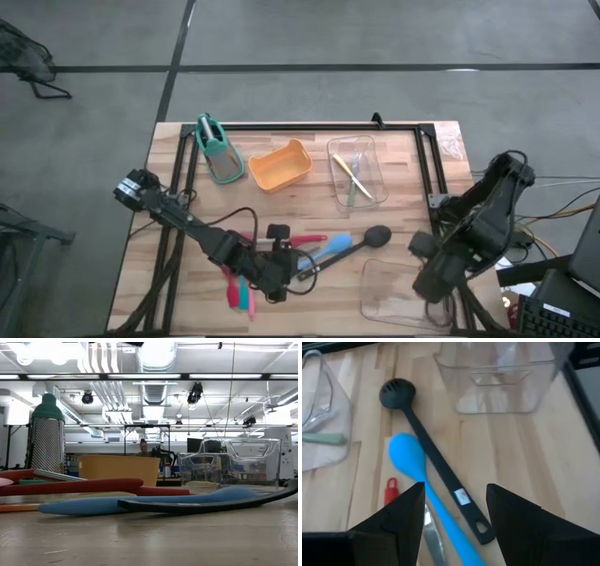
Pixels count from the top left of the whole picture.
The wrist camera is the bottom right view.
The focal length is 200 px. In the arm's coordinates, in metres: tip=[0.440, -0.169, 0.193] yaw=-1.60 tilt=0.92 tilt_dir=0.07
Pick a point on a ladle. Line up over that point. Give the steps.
Ladle: pixel (436, 466)
Going straight down, the gripper lands at: (463, 542)
Error right in the picture ~ -0.033 m
Error up in the picture ~ 0.106 m
Picture right, in the arm's axes = (cos(yaw), sin(yaw)) = (cos(-1.60), sin(-1.60)) = (-0.029, -1.000)
Picture up, in the arm's axes = (-sin(yaw), cos(yaw)) = (1.000, -0.029)
Move = error right * picture right + error up * picture up = -0.033 * (-0.029, -1.000) + 0.106 * (1.000, -0.029) = (0.107, 0.030) m
Goal = tip + move = (0.440, -0.169) + (0.107, 0.030) = (0.547, -0.139) m
Length of the move = sqrt(0.107**2 + 0.030**2) = 0.111 m
Lined up to begin with (within 0.02 m)? 0.111 >= 0.02, so no
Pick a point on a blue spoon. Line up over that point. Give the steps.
Blue spoon: pixel (414, 466)
Going straight down, the gripper lands at: (463, 542)
Error right in the picture ~ -0.067 m
Error up in the picture ~ 0.110 m
Picture right, in the arm's axes = (cos(yaw), sin(yaw)) = (cos(-1.60), sin(-1.60)) = (-0.029, -1.000)
Picture up, in the arm's axes = (-sin(yaw), cos(yaw)) = (1.000, -0.029)
Move = error right * picture right + error up * picture up = -0.067 * (-0.029, -1.000) + 0.110 * (1.000, -0.029) = (0.112, 0.064) m
Goal = tip + move = (0.440, -0.169) + (0.112, 0.064) = (0.552, -0.105) m
Length of the move = sqrt(0.112**2 + 0.064**2) = 0.129 m
Lined up to begin with (within 0.02 m)? 0.129 >= 0.02, so no
